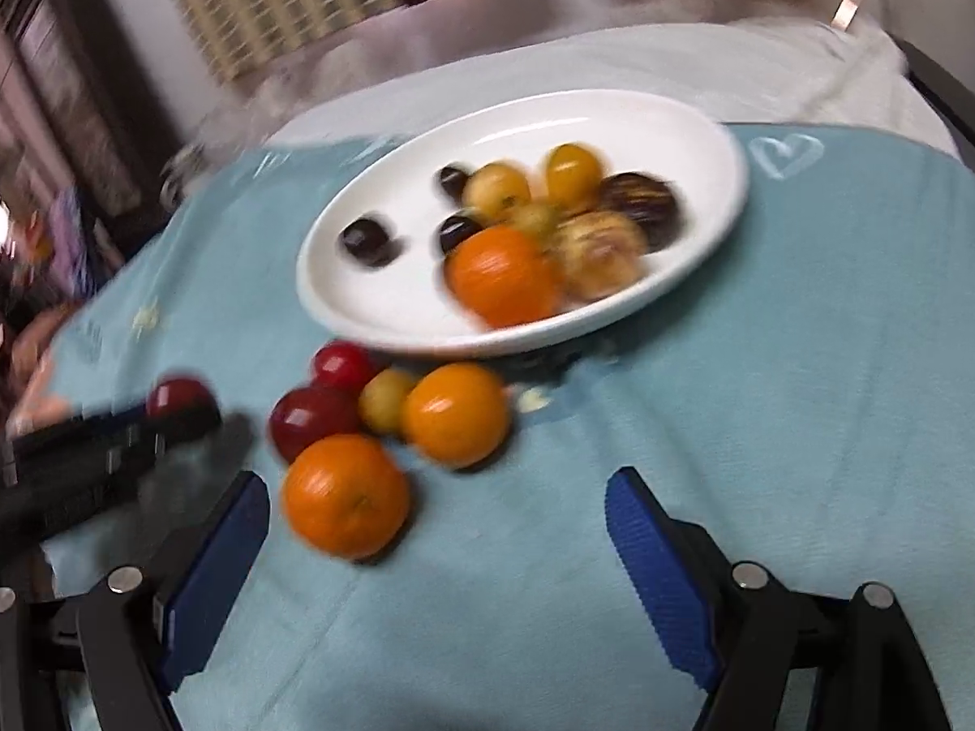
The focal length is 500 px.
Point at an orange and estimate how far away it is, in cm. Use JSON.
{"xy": [345, 492], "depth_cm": 15.5}
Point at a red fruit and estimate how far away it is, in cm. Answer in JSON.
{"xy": [314, 412], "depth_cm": 19.1}
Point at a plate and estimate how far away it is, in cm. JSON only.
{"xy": [399, 306], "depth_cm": 26.2}
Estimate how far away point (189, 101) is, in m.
1.36
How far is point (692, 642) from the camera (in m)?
0.06
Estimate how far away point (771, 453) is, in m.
0.13
